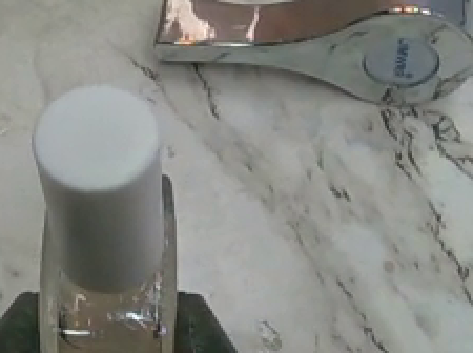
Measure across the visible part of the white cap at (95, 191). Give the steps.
Physical size ≈ 1.4 cm
Opposite edges: (47, 201), (160, 178)
Size in the image = √((160 - 47)² + (201 - 178)²) = 115 px
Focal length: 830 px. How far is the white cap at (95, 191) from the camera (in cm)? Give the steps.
Depth = focal length · physical size / size in the image = 830 · 1.4 / 115 = 10.1 cm
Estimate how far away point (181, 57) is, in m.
0.183
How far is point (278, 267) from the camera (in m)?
0.164
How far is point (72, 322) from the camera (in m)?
0.123
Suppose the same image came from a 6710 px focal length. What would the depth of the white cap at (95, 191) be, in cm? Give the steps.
Depth = focal length · physical size / size in the image = 6710 · 1.4 / 115 = 81.7 cm
